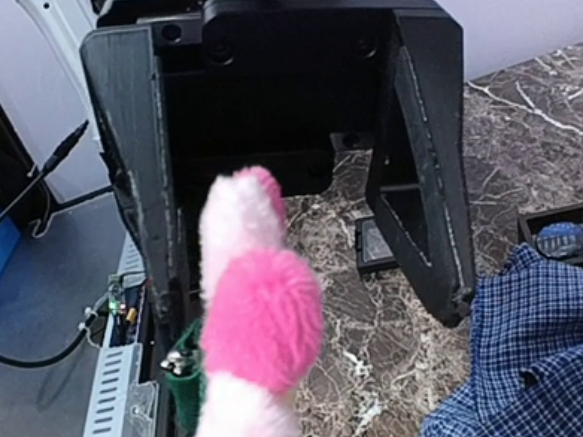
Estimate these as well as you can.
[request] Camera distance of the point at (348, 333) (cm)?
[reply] Around 40.1 centimeters.
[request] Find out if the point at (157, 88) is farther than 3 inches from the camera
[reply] Yep.
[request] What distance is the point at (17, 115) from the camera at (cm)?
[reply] Around 66.6 centimeters.
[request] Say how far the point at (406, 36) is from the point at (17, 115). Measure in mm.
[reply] Around 699 millimeters.
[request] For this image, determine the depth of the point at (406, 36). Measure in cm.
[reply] Around 12.7 centimeters.
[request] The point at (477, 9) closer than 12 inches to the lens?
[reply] Nope.
